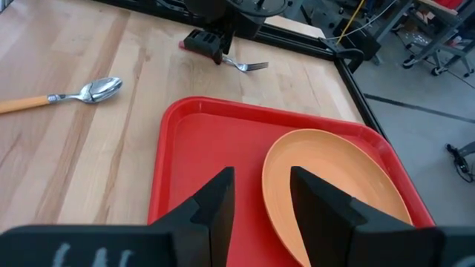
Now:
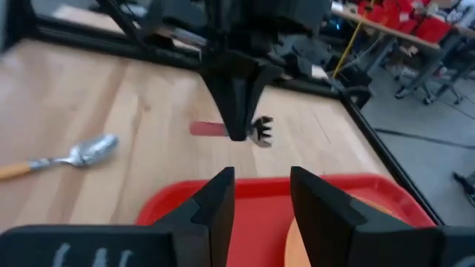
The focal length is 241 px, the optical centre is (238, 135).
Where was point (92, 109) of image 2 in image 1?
[97, 55]
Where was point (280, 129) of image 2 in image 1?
[270, 83]
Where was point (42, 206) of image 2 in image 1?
[61, 132]
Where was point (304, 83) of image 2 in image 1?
[300, 42]
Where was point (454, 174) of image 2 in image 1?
[448, 146]
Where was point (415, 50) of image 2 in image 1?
[432, 16]
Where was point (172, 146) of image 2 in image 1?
[170, 92]
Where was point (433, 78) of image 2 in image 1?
[446, 48]
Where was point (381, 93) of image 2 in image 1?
[388, 61]
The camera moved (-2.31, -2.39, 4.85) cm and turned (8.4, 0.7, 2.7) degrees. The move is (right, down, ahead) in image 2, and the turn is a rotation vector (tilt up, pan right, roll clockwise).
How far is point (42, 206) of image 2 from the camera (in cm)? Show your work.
Match in image 1: (61, 132)
Lens distortion: small
With the camera's turn undone = (61, 132) rotated by (-8.4, -0.7, -2.7) degrees = (55, 176)
Disparity in y = 176 − 206 = -30 px
Pixels from centre = 176 − 135 = 41 px
Depth = (focal length × move down − pixels from centre × move ahead) / disparity = (241 × (-2.39) − 41 × 4.85) / (-30) = (-575.99 − 198.85) / (-30) = -774.84 / (-30) = 25.8 cm
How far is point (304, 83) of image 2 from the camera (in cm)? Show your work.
Match in image 1: (300, 42)
Lens distortion: small
With the camera's turn undone = (300, 42) rotated by (-8.4, -0.7, -2.7) degrees = (291, 78)
Disparity in x = 291 − 304 = -13 px
Pixels from centre = 291 − 238 = 53 px
Depth = (focal length × move right − pixels from centre × move ahead) / disparity = (241 × (-2.31) − 53 × 4.85) / (-13) = (-556.71 − 257.05) / (-13) = -813.76 / (-13) = 62.6 cm
